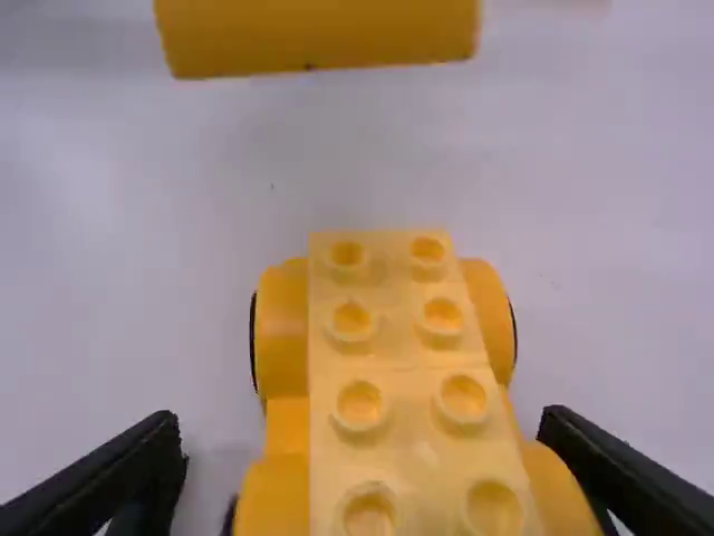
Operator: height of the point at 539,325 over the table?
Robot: 0.000 m
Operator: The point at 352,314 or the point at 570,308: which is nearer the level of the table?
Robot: The point at 570,308
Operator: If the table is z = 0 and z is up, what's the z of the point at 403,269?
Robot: 0.041 m
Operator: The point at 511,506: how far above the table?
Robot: 0.041 m
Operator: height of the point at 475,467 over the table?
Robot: 0.041 m
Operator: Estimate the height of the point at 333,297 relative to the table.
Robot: 0.041 m
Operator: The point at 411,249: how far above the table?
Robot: 0.042 m
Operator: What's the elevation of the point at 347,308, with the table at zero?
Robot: 0.041 m
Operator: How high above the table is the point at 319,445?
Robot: 0.040 m
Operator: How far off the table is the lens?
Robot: 0.107 m
